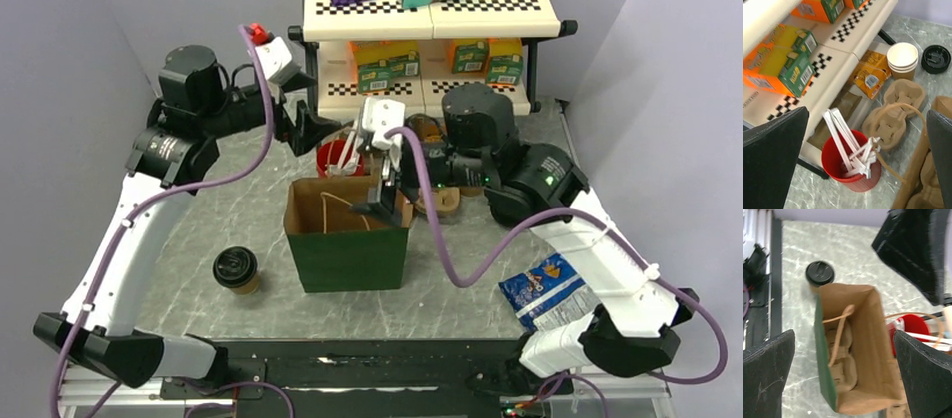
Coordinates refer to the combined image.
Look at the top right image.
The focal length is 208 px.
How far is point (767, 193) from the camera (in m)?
0.096
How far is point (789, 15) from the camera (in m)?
0.577
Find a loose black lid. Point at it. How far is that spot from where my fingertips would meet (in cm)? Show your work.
Where the fingertips would meet: at (866, 113), depth ≈ 14.9 cm
Loose black lid: at (935, 58), depth ≈ 67.4 cm
Ahead = object depth - fingertip depth = 67.4 - 14.9 = 52.5 cm
Right of the fingertips ≈ 20.5 cm
Down from the fingertips ≈ -11.6 cm
Straight-line distance = √(ahead² + right² + down²) = √(52.5² + 20.5² + (-11.6)²) = 57.5 cm
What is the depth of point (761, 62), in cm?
39.6
